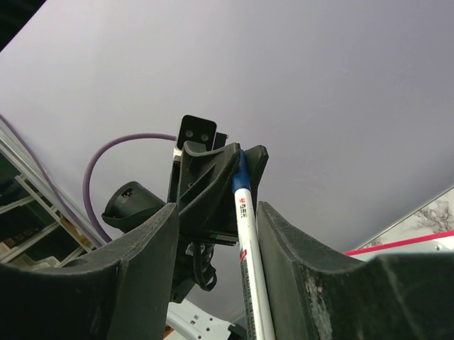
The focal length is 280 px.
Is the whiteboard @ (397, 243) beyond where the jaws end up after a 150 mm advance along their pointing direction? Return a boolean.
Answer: false
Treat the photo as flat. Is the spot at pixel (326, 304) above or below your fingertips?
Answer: below
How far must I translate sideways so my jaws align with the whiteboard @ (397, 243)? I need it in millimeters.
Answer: right by 218
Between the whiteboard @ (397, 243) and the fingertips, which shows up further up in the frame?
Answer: the fingertips
